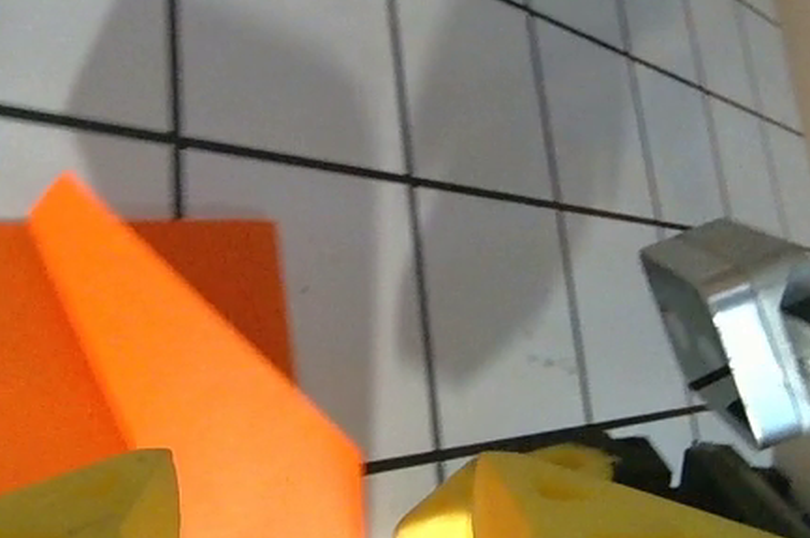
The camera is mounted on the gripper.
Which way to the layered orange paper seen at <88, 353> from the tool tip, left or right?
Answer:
left
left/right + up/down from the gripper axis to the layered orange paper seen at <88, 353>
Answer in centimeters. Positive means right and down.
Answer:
[-5.8, 4.0]
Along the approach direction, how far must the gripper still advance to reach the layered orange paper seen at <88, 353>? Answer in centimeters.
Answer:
8.1
